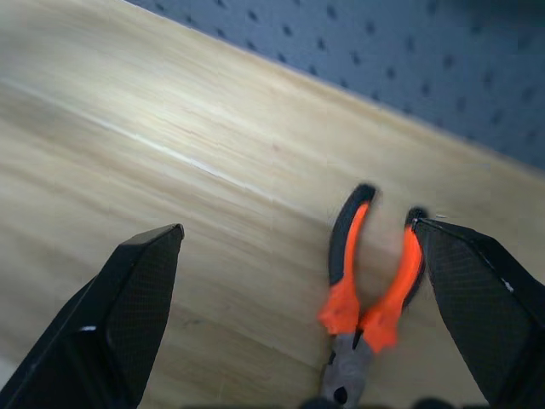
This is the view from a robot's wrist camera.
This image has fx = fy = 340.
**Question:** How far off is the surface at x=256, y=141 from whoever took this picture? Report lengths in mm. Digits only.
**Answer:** 228

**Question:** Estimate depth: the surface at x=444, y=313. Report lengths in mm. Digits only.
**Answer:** 89

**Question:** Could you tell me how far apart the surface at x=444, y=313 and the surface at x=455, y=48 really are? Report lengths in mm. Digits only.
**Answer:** 161

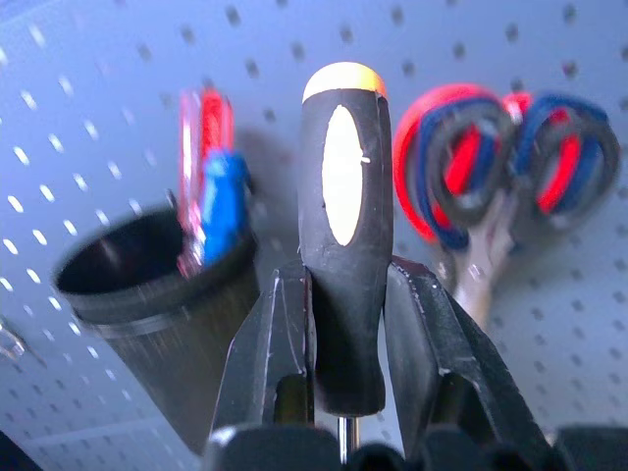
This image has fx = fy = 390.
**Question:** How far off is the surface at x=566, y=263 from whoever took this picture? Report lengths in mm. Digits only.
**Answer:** 227

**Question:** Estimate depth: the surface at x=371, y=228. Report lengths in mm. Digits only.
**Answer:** 91

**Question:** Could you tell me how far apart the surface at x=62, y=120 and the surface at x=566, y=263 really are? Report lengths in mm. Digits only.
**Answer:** 305

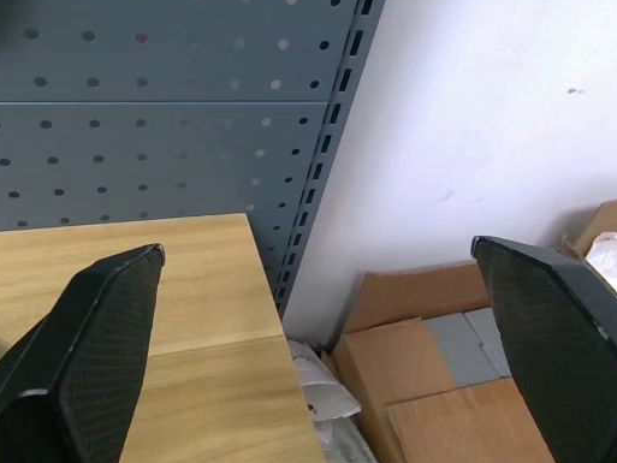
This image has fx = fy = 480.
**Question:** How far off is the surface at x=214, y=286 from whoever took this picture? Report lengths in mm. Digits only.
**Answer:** 305

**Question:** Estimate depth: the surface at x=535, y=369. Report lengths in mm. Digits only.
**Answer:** 84

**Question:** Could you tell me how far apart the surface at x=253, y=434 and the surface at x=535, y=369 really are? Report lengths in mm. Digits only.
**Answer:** 185

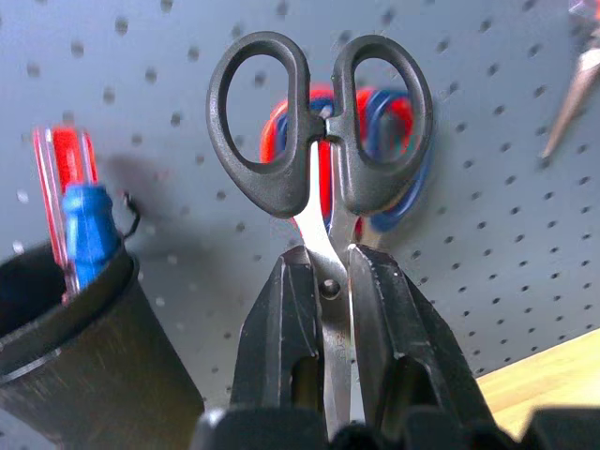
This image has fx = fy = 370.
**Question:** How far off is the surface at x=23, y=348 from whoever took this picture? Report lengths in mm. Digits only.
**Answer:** 130

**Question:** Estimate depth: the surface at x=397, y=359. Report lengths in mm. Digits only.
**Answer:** 64

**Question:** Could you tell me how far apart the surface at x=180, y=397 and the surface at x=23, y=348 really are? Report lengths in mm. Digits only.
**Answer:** 88

